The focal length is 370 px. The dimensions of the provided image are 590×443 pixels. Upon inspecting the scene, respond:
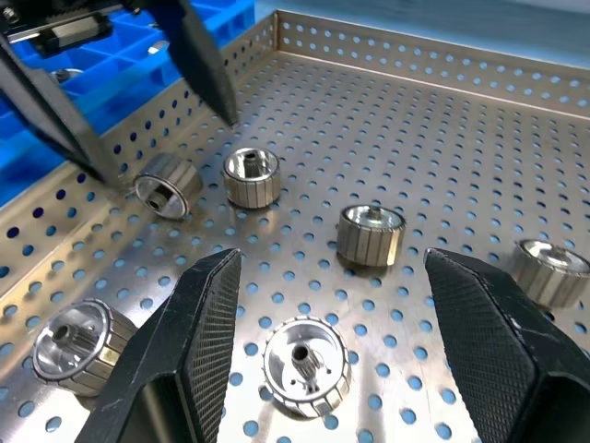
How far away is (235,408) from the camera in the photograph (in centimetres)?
15.9

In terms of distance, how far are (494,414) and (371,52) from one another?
36.5cm

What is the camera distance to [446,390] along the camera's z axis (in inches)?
6.57

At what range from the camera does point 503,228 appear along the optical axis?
0.777ft

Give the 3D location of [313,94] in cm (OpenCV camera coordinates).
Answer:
(2.2, -12.2, 34.2)

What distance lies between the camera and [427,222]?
0.24 m

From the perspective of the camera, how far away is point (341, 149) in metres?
0.29

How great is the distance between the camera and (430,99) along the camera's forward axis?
344mm

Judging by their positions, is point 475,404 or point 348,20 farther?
point 348,20

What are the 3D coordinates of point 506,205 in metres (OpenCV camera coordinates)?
(0.152, -0.012, 0.251)

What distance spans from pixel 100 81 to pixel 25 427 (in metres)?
0.24

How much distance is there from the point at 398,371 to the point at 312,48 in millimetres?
334

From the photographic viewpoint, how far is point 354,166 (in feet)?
0.90

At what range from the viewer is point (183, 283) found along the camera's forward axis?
77 mm

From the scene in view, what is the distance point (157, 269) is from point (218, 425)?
0.492 ft

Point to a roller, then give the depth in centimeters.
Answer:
(304,365), 14.6 centimeters

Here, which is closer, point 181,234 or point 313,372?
point 313,372
